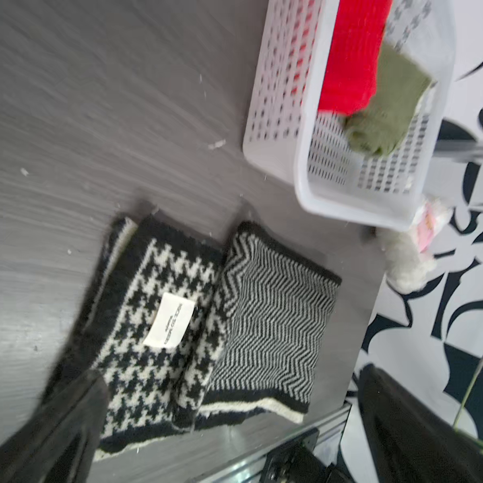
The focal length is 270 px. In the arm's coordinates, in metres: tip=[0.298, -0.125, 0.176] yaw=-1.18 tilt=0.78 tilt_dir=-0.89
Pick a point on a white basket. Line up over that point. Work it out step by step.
White basket: at (300, 192)
Where the gripper would land: (83, 262)
Gap right in the image ≈ 0.125 m
Gap up in the image ≈ 0.049 m
Image right, in the arm's axes = (cos(yaw), sin(yaw)) = (cos(-1.18), sin(-1.18)) = (0.381, -0.925)
Image up, in the arm's axes = (-sin(yaw), cos(yaw)) = (0.925, 0.381)
Move = gap right × image right + gap up × image up = 0.125 × (0.381, -0.925) + 0.049 × (0.925, 0.381) = (0.093, -0.097) m
Goal = tip + move = (0.298, -0.125) + (0.093, -0.097) = (0.391, -0.222) m
Distance to move = √(0.093² + (-0.097)²) = 0.134 m
Lined up before moving (within 0.02 m)? 0.134 ≥ 0.02, so no
